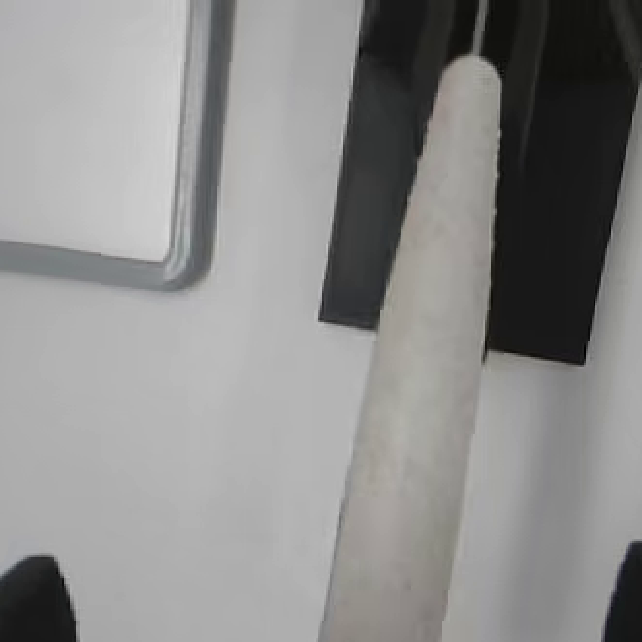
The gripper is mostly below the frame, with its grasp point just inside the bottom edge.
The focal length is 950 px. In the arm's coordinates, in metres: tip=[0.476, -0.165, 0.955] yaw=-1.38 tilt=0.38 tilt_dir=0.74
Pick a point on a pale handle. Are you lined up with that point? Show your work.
Pale handle: pixel (396, 485)
Going straight down, the gripper lands at: (374, 579)
Error right in the picture ~ 0.004 m
Error up in the picture ~ 0.015 m
Picture right, in the arm's axes = (cos(yaw), sin(yaw)) = (cos(-1.38), sin(-1.38)) = (0.190, -0.982)
Picture up, in the arm's axes = (-sin(yaw), cos(yaw)) = (0.982, 0.190)
Move = error right * picture right + error up * picture up = 0.004 * (0.190, -0.982) + 0.015 * (0.982, 0.190) = (0.015, -0.001) m
New position = tip + move = (0.476, -0.165) + (0.015, -0.001) = (0.491, -0.166) m
Distance to move = sqrt(0.015**2 + (-0.001)**2) = 0.015 m
Lined up (within 0.02 m)? 0.015 < 0.02, so yes
